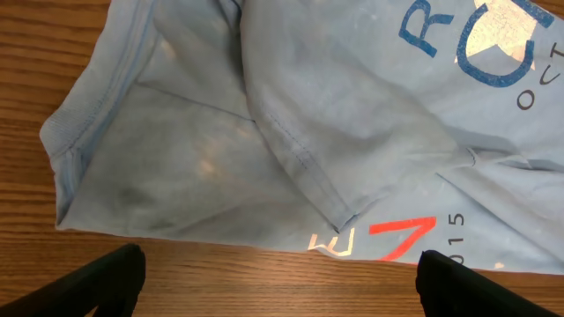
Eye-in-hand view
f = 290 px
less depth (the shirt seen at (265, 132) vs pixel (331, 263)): shirt seen at (265, 132)
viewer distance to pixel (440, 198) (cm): 21.7
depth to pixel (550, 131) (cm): 21.8
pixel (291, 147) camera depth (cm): 19.1
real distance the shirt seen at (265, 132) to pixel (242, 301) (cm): 13.5
